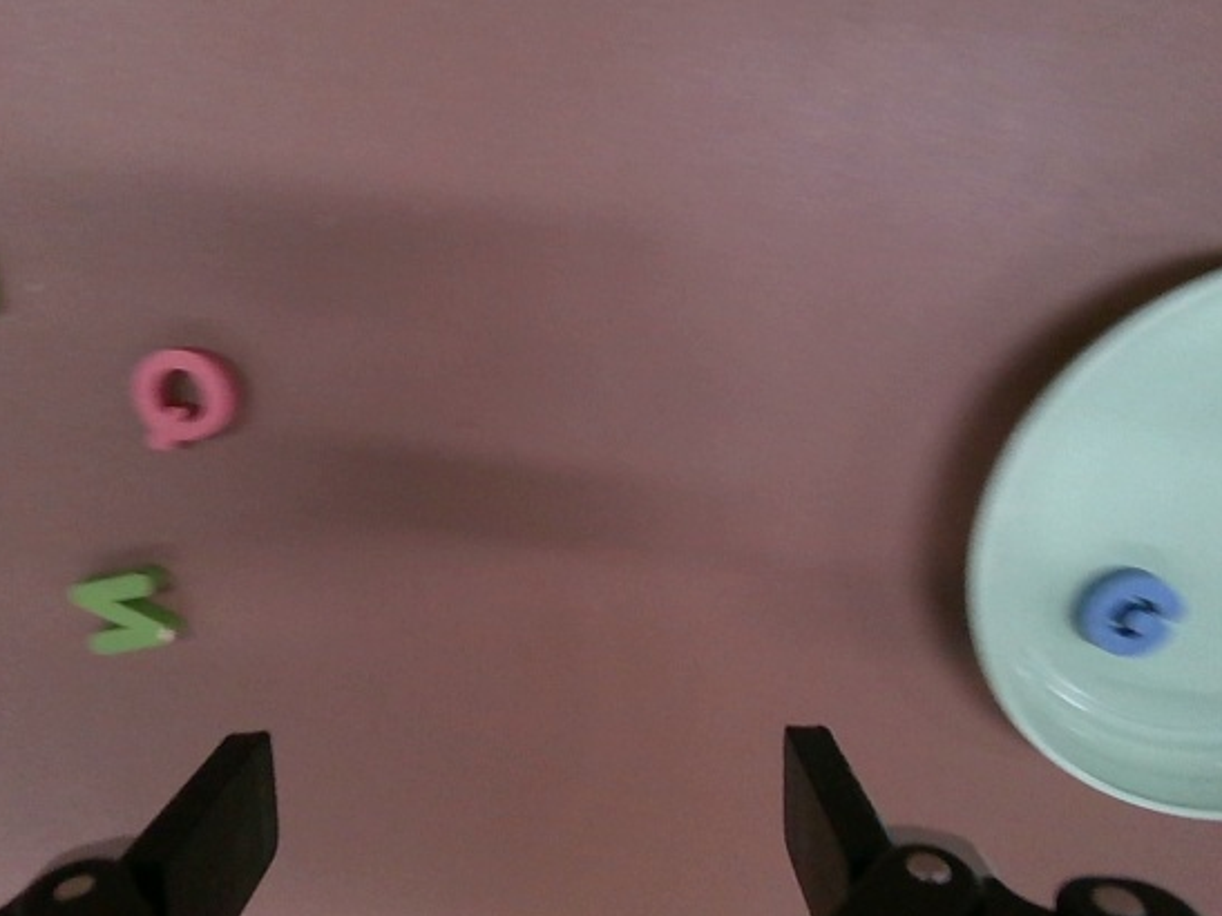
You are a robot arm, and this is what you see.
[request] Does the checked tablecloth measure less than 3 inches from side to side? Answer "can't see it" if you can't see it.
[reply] can't see it
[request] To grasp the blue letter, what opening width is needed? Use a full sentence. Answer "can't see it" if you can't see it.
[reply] The blue letter measures 1.3 inches across.
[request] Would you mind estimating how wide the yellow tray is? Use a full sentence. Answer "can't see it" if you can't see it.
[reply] can't see it
